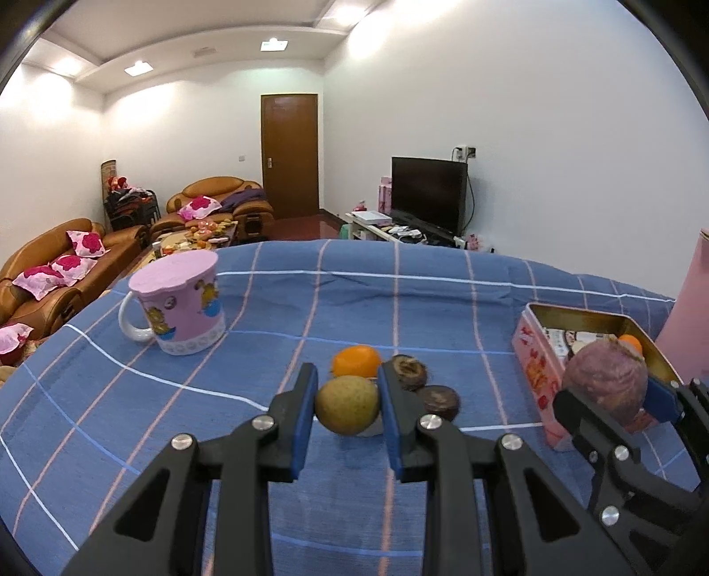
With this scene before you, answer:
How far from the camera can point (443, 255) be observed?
0.310 meters

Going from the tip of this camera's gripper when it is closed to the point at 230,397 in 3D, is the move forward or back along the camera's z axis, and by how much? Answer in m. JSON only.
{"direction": "forward", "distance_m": 0.062}

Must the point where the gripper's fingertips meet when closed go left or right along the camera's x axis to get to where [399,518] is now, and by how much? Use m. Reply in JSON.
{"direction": "right", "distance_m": 0.030}

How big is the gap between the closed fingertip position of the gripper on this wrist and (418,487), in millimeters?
90

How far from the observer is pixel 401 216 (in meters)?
1.937

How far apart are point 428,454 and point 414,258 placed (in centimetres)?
26.6

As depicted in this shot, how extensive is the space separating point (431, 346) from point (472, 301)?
0.254 ft

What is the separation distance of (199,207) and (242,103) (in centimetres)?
182.6

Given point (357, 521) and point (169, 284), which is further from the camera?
point (169, 284)

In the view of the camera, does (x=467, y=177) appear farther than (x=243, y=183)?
No

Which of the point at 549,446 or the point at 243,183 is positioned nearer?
the point at 549,446

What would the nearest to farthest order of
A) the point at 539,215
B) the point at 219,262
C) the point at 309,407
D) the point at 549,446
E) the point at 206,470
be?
1. the point at 206,470
2. the point at 309,407
3. the point at 549,446
4. the point at 219,262
5. the point at 539,215

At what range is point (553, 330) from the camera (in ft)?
0.816

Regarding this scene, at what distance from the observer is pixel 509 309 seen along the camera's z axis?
273 mm

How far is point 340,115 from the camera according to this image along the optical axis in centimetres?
295.1

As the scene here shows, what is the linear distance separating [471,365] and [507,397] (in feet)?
0.159

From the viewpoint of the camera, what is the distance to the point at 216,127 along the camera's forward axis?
9.918ft

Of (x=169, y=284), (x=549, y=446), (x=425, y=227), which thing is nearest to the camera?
(x=549, y=446)

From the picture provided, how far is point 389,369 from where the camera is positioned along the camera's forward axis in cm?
11.3

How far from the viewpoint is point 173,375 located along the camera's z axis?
0.210 m

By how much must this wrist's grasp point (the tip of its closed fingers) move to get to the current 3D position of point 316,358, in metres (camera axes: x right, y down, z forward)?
(-0.027, 0.015, 0.109)

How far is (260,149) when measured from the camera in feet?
11.325

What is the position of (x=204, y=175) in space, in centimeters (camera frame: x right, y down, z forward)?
(-209.8, -187.3, 327.5)

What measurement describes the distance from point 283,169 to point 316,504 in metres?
4.313

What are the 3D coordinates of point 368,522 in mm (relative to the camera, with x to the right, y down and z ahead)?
(12, 123, 115)

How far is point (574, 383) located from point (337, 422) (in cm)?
10.6

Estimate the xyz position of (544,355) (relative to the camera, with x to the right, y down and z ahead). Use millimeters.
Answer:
(168, 44, 182)
